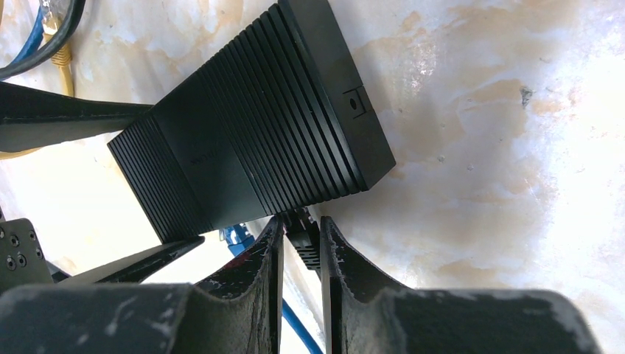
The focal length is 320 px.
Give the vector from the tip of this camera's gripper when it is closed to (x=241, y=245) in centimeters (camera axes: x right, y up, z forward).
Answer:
(-3.3, -1.4, 1.6)

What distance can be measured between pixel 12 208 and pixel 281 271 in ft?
1.597

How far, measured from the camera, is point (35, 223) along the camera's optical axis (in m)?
0.377

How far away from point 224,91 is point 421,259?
10.5cm

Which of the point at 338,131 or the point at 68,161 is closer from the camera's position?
the point at 338,131

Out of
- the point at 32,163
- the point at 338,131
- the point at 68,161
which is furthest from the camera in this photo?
the point at 32,163

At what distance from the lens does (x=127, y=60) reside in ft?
0.600

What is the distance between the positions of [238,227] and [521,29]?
14.2cm

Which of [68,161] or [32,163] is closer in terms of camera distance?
[68,161]

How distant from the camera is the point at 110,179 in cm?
24.6

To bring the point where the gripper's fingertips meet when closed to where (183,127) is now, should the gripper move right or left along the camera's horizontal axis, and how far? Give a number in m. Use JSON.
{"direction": "left", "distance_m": 0.052}

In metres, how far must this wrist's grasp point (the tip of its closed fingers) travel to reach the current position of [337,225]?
0.016

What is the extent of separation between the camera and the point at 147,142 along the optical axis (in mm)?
156

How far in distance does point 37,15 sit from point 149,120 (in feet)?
0.406

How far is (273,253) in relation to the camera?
0.098m

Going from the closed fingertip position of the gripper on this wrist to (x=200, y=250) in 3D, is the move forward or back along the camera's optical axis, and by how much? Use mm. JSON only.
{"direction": "forward", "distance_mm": 69}

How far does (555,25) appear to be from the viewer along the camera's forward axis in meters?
0.087

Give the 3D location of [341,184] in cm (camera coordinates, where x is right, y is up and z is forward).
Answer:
(1.0, -0.2, 10.9)

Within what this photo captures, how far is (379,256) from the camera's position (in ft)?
0.476

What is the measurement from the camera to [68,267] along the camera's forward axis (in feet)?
1.228

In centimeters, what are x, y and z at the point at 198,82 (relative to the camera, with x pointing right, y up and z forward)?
(-4.5, 3.8, 12.5)

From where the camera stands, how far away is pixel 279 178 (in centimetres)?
12.2

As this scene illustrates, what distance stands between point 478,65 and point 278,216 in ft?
0.297

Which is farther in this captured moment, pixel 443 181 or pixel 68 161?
pixel 68 161

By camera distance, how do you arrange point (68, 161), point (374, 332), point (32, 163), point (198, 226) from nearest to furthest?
point (374, 332) < point (198, 226) < point (68, 161) < point (32, 163)

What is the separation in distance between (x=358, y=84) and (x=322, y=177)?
36 millimetres

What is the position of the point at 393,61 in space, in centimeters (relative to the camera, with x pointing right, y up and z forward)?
(2.8, 4.1, 11.2)
